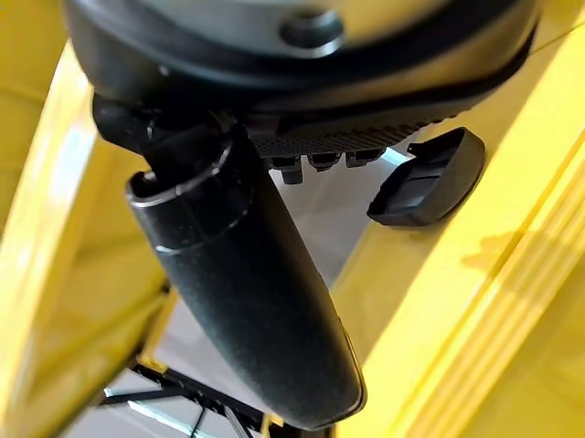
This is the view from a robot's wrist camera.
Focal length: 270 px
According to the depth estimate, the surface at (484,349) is 25.8 cm from the camera.
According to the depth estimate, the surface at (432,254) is 36.3 cm from the camera.
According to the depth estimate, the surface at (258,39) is 4.8 cm from the camera.
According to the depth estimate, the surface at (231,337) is 8.1 cm from the camera.
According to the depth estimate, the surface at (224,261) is 7.0 cm from the camera.
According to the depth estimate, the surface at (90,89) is 24.1 cm from the camera.
